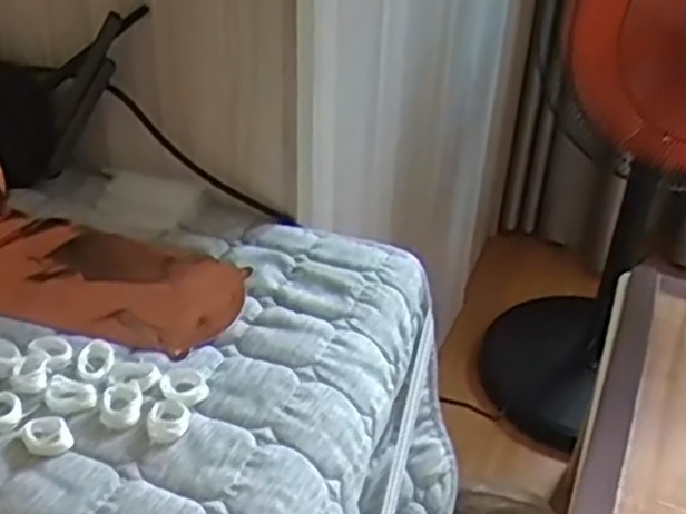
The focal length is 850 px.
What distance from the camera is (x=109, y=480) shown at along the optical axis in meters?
0.523

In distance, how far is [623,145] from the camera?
4.335ft

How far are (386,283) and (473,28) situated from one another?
60.8cm

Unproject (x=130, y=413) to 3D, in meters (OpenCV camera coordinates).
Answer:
(-0.142, 0.105, 0.561)

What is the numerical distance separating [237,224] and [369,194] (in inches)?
9.33

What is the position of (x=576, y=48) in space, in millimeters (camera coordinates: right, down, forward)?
(330, -295, 1234)

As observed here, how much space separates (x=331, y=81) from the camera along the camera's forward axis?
2.549 feet

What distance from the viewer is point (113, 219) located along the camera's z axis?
74.4 centimetres

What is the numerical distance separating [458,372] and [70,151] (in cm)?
92.4

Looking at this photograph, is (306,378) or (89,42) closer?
(306,378)

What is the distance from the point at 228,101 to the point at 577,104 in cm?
71.9

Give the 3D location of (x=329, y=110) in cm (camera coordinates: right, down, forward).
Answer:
(-1.3, -13.5, 79.4)

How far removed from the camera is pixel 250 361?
0.614m

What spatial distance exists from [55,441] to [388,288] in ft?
0.938

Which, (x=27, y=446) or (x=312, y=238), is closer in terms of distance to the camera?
(x=27, y=446)

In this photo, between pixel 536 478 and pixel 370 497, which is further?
pixel 536 478

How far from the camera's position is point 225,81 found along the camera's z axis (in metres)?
0.714

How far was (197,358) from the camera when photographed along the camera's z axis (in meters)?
0.622

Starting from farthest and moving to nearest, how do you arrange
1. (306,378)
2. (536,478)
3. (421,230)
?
(536,478), (421,230), (306,378)

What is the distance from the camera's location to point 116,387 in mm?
575

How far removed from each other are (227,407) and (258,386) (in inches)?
1.10

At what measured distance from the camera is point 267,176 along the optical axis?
0.748 meters

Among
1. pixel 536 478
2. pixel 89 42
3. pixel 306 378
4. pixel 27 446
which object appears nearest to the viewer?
pixel 27 446
